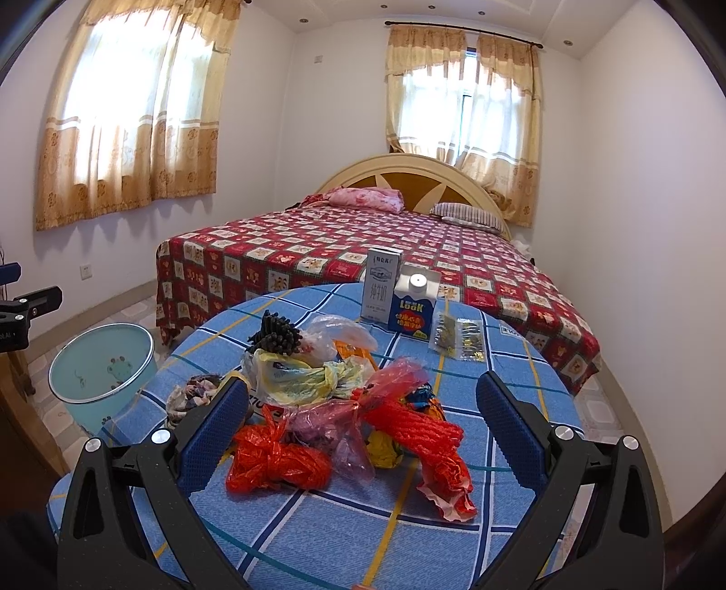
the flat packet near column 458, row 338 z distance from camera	46 cm
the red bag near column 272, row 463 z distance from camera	19 cm
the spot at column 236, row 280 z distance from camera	91 cm
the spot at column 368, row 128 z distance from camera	243 cm
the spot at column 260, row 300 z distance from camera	52 cm
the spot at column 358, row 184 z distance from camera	262 cm
